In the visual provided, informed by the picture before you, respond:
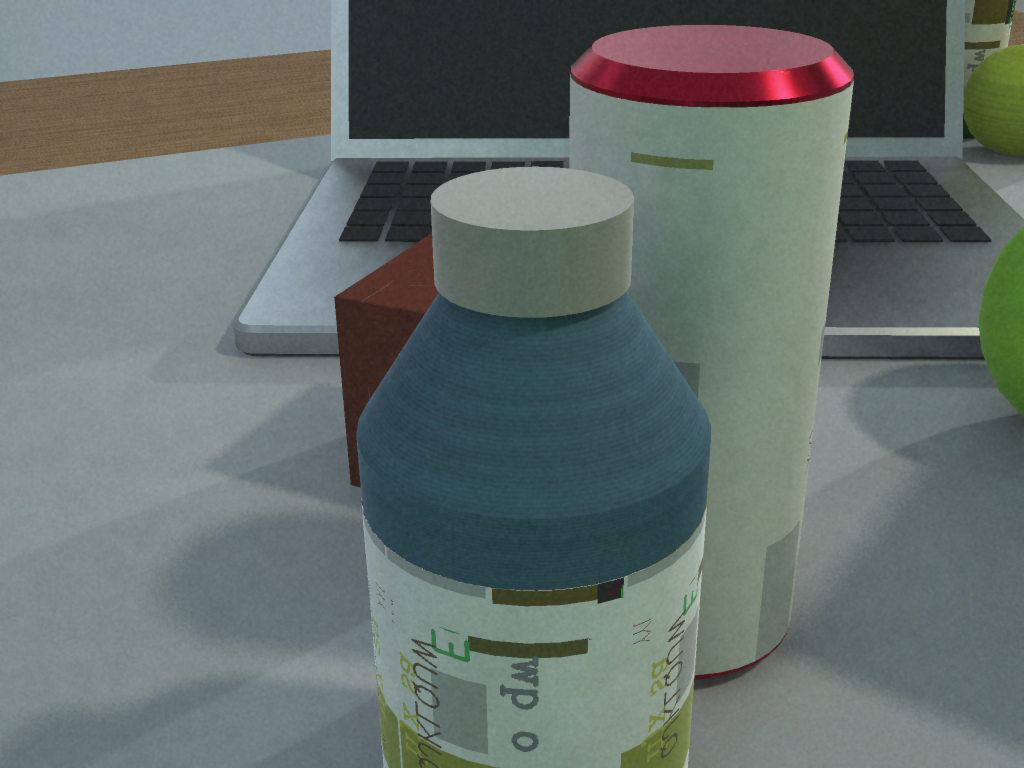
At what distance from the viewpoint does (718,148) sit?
0.673ft

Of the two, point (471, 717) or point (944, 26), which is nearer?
point (471, 717)

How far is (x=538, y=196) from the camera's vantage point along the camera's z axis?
0.574 feet

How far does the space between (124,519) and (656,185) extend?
189 millimetres

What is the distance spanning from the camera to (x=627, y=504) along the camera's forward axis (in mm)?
170

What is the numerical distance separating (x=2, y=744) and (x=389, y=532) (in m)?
0.12

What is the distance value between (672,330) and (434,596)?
0.242 feet

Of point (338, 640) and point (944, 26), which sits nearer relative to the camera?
point (338, 640)

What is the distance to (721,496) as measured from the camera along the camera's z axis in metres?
0.24

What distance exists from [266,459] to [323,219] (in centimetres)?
18.3

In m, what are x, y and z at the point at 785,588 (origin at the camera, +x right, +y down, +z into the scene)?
(0.060, 0.045, 0.260)

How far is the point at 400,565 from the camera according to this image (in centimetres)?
18.1

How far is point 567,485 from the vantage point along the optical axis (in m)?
0.17

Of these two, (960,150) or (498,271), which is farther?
(960,150)

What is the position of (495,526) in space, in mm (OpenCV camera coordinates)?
(-2, 20, 168)

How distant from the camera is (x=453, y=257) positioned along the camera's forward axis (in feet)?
0.56

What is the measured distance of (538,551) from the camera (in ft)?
0.56
